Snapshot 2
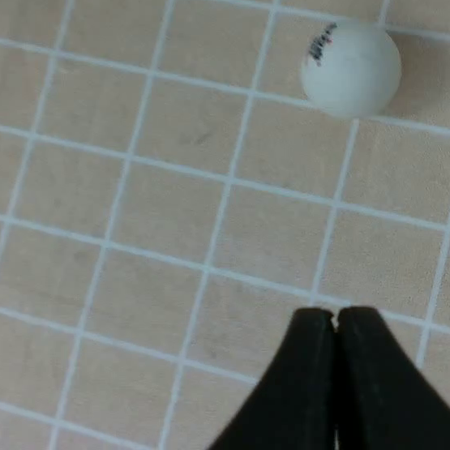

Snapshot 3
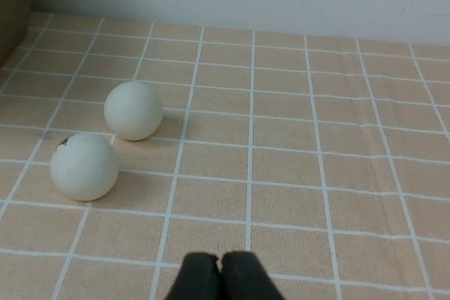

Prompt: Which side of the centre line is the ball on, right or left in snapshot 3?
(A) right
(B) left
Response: B

